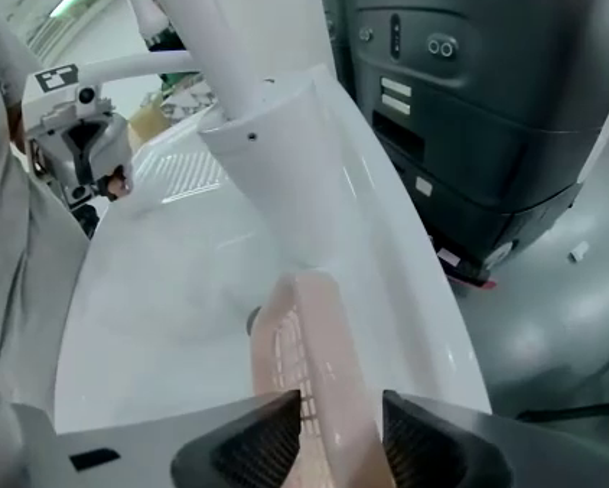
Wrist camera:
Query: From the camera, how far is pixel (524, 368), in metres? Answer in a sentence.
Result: Pixel (524, 368) lies at roughly 0.339 metres from the camera.
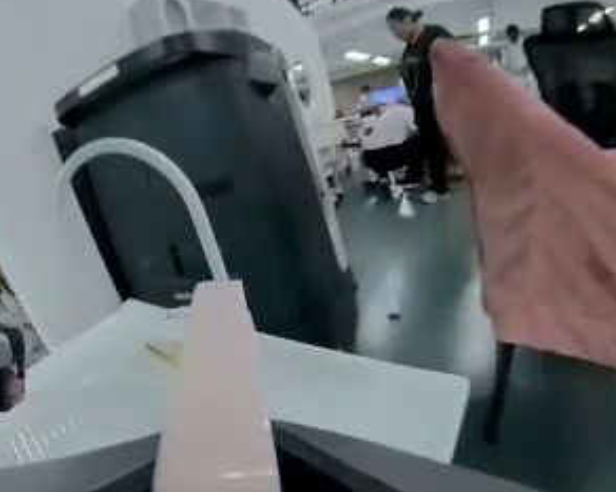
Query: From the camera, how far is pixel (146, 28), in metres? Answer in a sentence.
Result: Pixel (146, 28) lies at roughly 1.626 metres from the camera.
